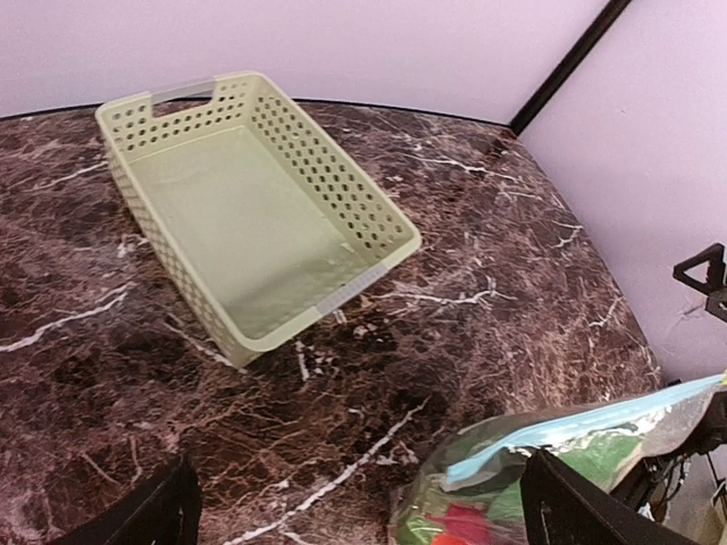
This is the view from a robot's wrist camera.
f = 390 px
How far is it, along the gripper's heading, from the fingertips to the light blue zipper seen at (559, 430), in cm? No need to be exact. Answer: 5
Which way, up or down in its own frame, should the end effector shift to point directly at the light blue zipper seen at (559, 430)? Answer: down
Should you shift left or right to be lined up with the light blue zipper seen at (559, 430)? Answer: right
